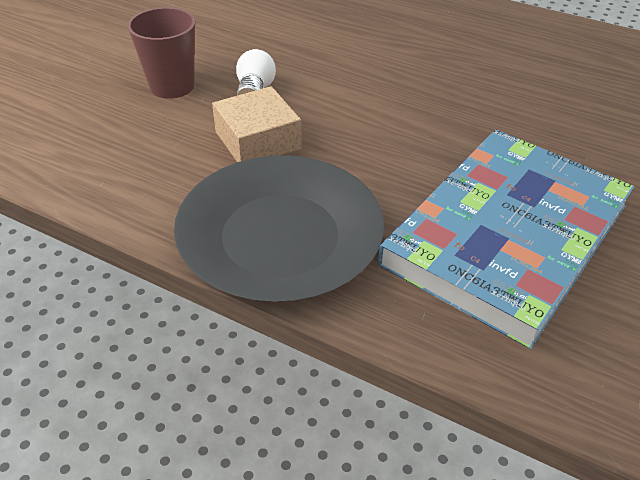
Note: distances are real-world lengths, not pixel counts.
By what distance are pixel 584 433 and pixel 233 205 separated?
33.8 cm

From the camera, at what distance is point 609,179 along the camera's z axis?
60.1cm

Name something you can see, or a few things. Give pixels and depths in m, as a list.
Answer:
- book [507, 234]: 0.550 m
- bulb [254, 71]: 0.702 m

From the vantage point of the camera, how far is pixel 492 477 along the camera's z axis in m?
1.19

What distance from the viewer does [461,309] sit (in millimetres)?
523

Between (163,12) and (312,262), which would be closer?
(312,262)

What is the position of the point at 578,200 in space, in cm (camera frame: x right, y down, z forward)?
(22.6, -3.4, 58.0)

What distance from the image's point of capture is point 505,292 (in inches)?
19.90

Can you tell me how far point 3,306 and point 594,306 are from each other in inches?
51.19

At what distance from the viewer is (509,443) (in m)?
0.47

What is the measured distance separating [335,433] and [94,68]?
0.79 meters

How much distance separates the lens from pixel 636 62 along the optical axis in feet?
2.60

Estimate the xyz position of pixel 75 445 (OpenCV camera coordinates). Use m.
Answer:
(-0.451, 0.379, 1.226)

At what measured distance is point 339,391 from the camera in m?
1.31

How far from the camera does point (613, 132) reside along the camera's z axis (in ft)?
2.27

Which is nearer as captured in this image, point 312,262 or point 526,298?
point 526,298

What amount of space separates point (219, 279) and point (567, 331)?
272 millimetres

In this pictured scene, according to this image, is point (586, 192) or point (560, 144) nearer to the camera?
point (586, 192)
